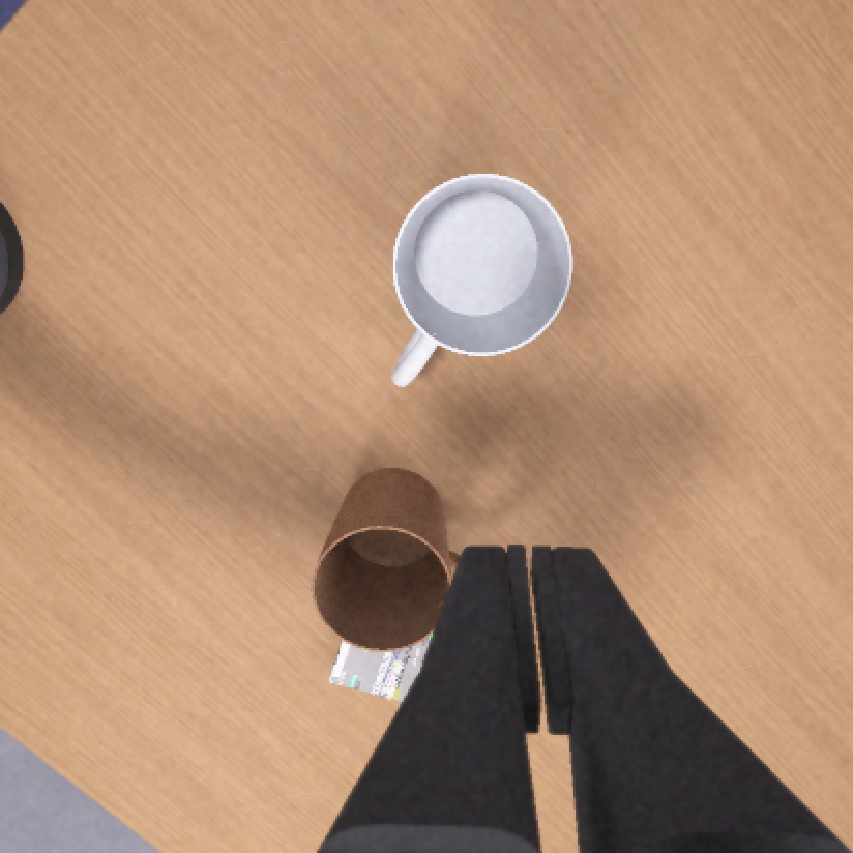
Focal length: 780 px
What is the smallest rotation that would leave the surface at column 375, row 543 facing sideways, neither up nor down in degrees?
90

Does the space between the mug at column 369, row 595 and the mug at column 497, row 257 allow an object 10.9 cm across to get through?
No

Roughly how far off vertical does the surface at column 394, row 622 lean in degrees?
2

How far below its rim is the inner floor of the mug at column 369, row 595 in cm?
8.6

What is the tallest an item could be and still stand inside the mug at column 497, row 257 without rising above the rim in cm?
7.4

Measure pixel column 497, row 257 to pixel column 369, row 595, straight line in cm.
20.6

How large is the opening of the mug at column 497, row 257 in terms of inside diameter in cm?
8.1

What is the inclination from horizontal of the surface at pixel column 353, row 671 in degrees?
0

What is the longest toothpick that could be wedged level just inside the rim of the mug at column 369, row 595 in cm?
6.8

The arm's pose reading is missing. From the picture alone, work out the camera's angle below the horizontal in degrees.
73

